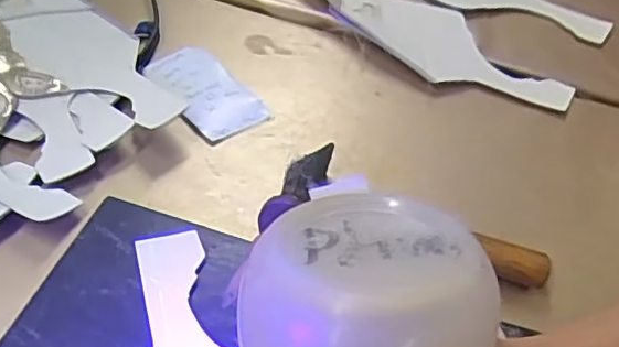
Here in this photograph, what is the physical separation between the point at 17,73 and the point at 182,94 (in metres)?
0.113

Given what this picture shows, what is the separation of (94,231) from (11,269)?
5.4cm

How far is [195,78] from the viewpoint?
0.459 m

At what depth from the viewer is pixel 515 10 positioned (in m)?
0.557

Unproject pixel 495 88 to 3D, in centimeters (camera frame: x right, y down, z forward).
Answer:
(13.8, -6.3, 48.9)

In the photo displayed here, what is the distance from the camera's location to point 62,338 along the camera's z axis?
293 mm

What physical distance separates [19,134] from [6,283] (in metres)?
0.110

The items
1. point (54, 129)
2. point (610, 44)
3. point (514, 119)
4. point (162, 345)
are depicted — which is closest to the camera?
point (162, 345)

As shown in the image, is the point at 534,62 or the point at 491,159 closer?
the point at 491,159

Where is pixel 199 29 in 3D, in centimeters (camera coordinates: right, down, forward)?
(-9.0, -11.8, 52.1)

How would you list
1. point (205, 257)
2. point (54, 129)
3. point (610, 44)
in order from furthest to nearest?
point (610, 44) > point (54, 129) > point (205, 257)

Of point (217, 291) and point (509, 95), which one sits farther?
point (509, 95)

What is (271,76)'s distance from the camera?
1.587 ft

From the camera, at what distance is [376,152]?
0.438m

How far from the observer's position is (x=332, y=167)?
0.422 meters

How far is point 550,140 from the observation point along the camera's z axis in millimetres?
462

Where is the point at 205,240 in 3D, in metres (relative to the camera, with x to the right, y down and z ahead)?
(-0.056, 0.036, 0.340)

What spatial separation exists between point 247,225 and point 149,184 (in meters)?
0.070

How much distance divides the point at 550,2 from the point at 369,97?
210 millimetres

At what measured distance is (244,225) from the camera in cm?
38.1

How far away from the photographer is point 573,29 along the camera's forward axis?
544mm

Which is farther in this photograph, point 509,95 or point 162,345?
point 509,95

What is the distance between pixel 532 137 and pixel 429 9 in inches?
5.80
